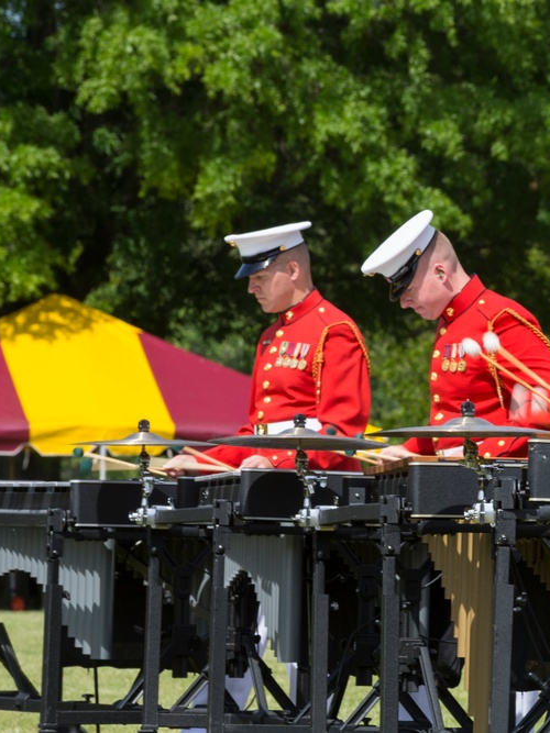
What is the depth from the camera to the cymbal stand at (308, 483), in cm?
1225.8
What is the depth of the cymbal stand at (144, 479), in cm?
1380.5
